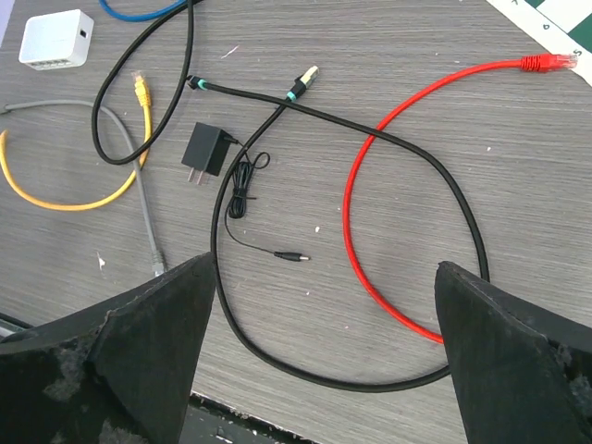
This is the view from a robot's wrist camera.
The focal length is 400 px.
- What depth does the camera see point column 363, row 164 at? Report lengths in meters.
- Approximately 0.384 m.
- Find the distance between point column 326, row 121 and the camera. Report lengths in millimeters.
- Approximately 408 mm.
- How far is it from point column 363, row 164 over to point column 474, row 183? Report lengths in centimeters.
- Approximately 10.4 cm.
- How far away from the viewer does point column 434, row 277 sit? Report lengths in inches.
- Approximately 13.5 in.
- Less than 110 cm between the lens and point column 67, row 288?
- Yes.
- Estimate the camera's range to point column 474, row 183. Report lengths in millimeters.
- Approximately 341 mm.
